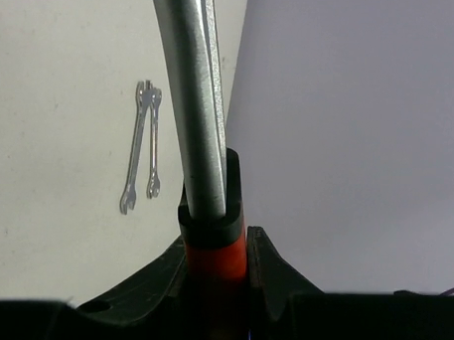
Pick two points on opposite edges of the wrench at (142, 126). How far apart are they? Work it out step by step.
Real span ≈ 15.4 cm
Endpoints: (131, 209), (149, 82)
Apparent span = √((149 − 131)² + (209 − 82)²) = 128 px
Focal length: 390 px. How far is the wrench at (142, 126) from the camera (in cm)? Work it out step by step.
Depth = focal length × real span ÷ apparent span = 390 × 15.4 ÷ 128 = 46.9 cm
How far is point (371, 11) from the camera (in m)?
0.811
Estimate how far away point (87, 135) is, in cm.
35.9
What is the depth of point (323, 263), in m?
0.872
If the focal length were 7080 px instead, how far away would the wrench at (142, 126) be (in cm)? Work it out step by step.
Depth = focal length × real span ÷ apparent span = 7080 × 15.4 ÷ 128 = 851.8 cm
